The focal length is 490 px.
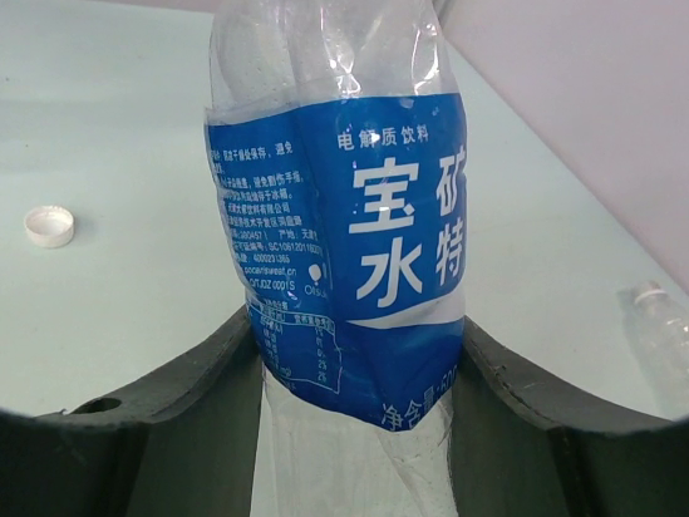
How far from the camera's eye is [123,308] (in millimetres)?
346

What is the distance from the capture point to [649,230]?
61.6 cm

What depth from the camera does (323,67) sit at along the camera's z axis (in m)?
0.086

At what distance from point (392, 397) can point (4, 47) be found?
573 mm

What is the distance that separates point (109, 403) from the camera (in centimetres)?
7.7

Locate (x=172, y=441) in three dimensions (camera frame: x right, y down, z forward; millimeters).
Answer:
(-25, 26, 71)

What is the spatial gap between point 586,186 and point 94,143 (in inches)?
24.13

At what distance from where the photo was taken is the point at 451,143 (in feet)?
0.294

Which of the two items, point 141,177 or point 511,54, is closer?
point 141,177

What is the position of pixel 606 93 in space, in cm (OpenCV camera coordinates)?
(34.8, -21.9, 63.7)

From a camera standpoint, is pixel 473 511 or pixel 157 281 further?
pixel 157 281

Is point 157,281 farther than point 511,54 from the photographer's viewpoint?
No

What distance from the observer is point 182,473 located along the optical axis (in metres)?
0.075

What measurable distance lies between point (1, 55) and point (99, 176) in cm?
18.9

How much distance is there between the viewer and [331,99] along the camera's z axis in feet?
0.279

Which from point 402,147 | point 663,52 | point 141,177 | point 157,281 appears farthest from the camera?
point 663,52

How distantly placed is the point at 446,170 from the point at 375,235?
0.018 meters

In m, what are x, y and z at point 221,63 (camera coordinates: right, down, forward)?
(-0.024, -0.038, 0.095)

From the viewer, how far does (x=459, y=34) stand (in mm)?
845

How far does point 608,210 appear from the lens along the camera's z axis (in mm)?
655

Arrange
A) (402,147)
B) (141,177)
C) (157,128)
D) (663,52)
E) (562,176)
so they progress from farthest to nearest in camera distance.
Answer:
(562,176), (663,52), (157,128), (141,177), (402,147)

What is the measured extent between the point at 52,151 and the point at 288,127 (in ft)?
1.361

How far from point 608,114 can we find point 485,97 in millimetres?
191
